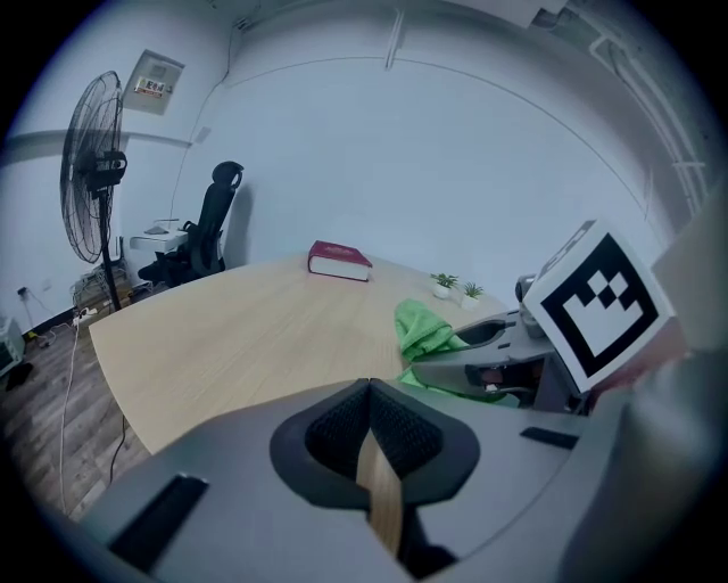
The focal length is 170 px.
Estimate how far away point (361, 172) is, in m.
0.892
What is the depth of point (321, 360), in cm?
19.0
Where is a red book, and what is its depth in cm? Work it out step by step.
Position in the image: (334, 260)
Opposite edges: (308, 255), (371, 265)
Size in the image = √((371 − 308)² + (265 − 255)²) = 64 px
Actual size ≈ 17.2 cm
Depth = focal length × actual size / size in the image = 170 × 17.2 / 64 = 45.7 cm
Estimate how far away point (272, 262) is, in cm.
44.0
